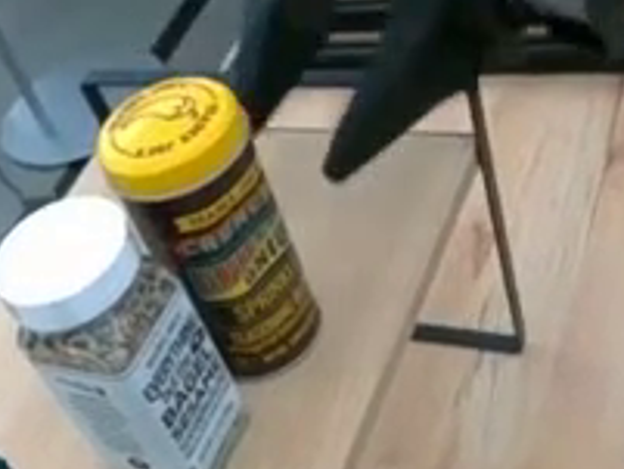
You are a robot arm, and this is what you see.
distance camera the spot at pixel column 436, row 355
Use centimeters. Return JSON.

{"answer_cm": 56.5}

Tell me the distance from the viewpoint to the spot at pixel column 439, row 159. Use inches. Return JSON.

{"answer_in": 17.8}

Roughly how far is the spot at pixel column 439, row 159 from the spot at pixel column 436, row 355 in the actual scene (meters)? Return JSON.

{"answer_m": 0.151}

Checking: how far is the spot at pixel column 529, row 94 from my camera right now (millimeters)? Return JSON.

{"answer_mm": 710}

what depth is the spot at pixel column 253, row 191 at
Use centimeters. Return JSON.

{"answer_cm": 34.2}

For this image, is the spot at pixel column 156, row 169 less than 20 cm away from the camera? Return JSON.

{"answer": false}

